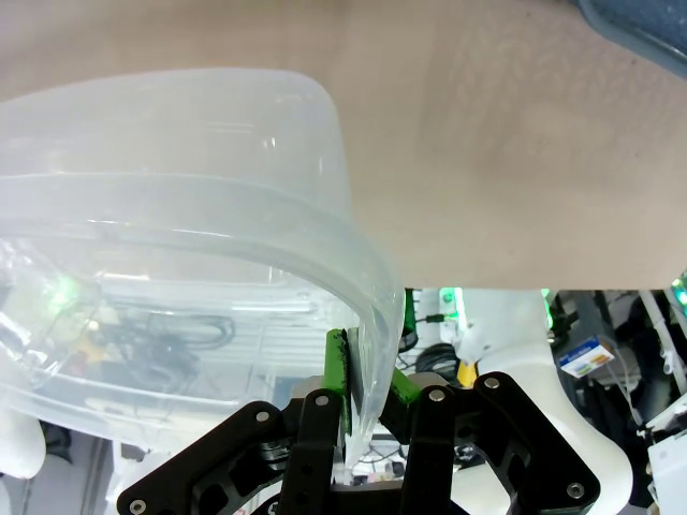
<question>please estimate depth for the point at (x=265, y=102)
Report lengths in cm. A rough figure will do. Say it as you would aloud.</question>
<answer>Twenty-five centimetres</answer>
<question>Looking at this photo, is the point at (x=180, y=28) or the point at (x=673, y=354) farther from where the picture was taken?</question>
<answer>The point at (x=673, y=354)</answer>
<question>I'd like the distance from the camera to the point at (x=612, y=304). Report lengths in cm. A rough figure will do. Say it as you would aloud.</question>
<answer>One hundred eighty-three centimetres</answer>
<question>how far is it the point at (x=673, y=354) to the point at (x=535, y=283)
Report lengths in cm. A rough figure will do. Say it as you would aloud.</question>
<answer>One hundred forty centimetres</answer>
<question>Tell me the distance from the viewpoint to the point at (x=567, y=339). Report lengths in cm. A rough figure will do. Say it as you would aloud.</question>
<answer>One hundred forty-four centimetres</answer>
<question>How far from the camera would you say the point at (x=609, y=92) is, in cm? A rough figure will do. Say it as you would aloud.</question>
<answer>Twenty-three centimetres</answer>
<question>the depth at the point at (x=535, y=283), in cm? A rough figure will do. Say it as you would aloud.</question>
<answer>Thirty-nine centimetres</answer>
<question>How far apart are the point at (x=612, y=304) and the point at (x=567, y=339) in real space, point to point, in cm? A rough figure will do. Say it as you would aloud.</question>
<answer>Sixty-nine centimetres</answer>
